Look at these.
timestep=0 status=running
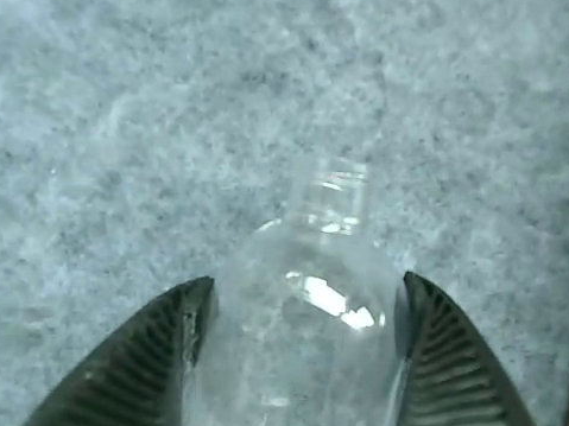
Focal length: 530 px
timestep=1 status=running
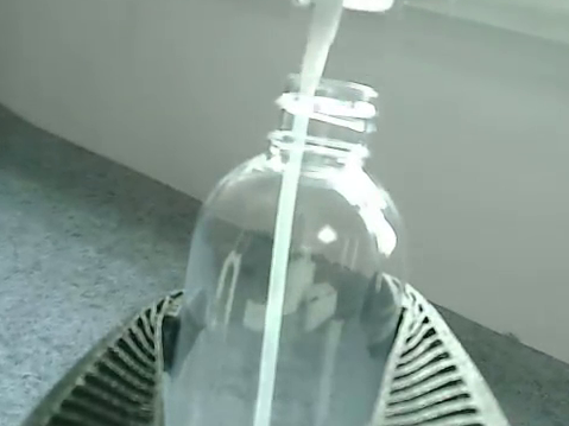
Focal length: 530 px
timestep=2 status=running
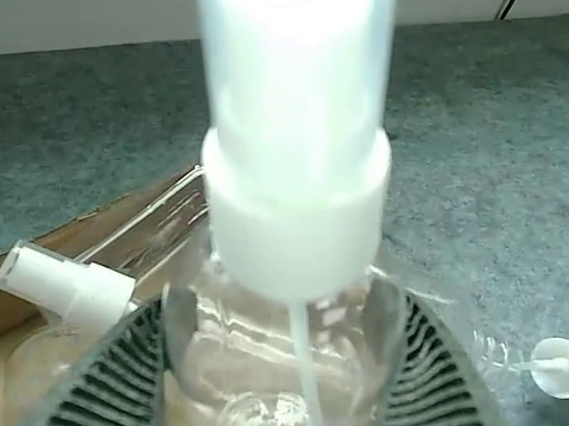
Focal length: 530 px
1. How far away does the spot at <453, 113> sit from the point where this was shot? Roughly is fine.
36cm
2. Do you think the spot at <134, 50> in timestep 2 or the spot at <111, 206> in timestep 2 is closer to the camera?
the spot at <111, 206> in timestep 2
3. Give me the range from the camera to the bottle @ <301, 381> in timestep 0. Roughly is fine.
12cm
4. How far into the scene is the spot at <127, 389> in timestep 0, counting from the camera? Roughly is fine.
9cm
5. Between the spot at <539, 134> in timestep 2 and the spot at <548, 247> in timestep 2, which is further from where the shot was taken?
the spot at <539, 134> in timestep 2
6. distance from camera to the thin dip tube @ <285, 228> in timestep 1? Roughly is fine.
10cm
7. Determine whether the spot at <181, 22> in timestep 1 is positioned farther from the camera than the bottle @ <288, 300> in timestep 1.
yes
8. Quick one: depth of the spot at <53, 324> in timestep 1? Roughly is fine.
35cm
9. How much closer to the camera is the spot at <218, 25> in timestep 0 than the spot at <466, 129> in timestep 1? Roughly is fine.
32cm
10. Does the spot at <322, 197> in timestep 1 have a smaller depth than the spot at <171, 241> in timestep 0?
yes
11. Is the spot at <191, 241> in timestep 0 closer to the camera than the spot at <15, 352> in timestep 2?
yes
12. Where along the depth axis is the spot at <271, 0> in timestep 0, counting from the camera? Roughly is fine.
12cm
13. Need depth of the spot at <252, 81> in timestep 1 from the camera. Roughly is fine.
52cm
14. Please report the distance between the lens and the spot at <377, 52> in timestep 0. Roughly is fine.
12cm
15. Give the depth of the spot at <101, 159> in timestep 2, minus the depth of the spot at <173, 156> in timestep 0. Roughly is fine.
18cm
